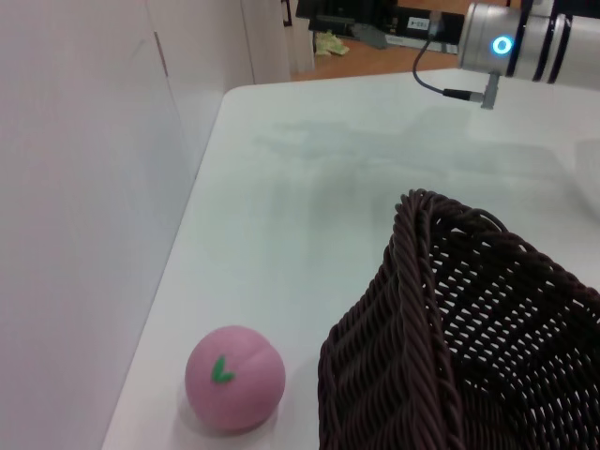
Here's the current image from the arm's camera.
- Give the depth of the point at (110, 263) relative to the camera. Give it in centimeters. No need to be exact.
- I'd say 41 cm.
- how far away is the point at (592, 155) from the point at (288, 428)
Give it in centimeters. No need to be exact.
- Estimated: 43 cm.
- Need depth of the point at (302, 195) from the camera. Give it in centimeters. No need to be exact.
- The depth is 59 cm.
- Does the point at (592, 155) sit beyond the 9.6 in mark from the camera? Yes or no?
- Yes
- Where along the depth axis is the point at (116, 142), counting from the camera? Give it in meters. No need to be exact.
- Close to 0.44 m.
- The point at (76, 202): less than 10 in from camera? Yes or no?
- No
